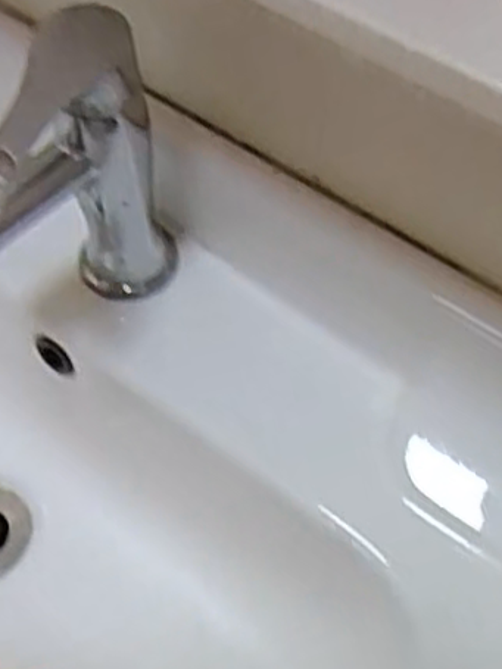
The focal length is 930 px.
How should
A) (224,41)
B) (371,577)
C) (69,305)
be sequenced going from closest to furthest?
1. (224,41)
2. (371,577)
3. (69,305)

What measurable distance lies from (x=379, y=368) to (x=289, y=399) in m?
0.06

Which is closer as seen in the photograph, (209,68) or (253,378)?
(209,68)

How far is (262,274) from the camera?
1.838ft

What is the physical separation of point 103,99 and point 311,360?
0.641ft

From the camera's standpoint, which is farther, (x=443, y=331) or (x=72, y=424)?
(x=72, y=424)

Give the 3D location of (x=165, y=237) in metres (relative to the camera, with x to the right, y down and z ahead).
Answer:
(-0.055, -0.064, 0.612)

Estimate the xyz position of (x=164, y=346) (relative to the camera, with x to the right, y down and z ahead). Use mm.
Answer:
(-52, 6, 581)

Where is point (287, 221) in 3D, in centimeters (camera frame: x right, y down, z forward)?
(2.2, -6.7, 54.7)

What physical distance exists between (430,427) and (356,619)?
0.361 feet

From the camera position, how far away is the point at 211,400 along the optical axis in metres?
0.57

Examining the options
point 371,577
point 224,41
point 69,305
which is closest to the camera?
point 224,41

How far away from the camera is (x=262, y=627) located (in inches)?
21.47

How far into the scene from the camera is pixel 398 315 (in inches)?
20.70

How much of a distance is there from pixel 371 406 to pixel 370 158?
5.59 inches

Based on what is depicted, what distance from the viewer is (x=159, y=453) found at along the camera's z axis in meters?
0.59

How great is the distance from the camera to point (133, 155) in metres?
0.52

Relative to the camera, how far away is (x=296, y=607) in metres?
0.54

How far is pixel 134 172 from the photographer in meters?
0.53

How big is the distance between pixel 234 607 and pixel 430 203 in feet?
0.83

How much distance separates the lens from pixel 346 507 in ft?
1.77

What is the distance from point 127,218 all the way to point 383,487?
21.1 centimetres

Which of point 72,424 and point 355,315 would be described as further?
point 72,424
